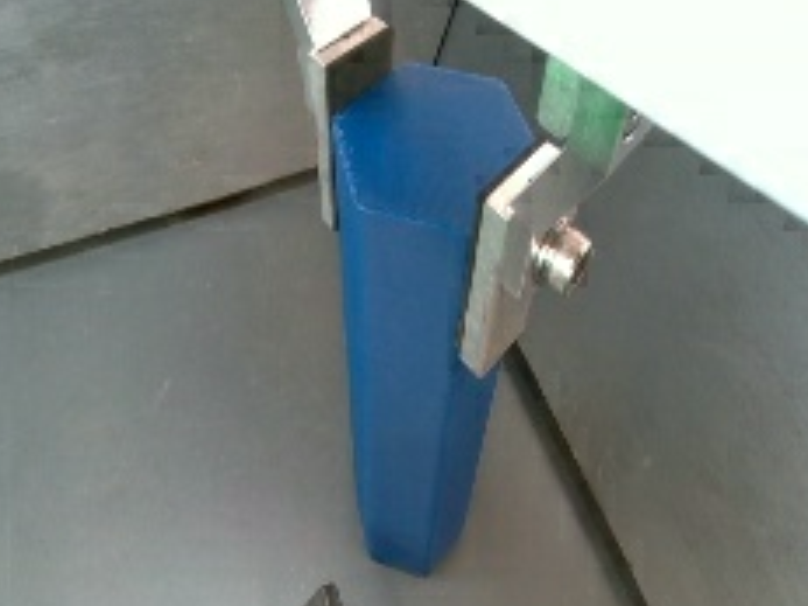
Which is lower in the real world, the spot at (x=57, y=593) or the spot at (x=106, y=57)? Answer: the spot at (x=57, y=593)
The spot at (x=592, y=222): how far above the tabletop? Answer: 5.0 cm
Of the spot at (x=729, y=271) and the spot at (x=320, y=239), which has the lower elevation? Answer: the spot at (x=320, y=239)
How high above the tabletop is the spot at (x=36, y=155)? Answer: 3.6 cm
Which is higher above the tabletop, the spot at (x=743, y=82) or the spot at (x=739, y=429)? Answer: the spot at (x=743, y=82)
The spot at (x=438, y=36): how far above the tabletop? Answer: 4.2 cm
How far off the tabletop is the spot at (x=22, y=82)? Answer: 5.8 cm
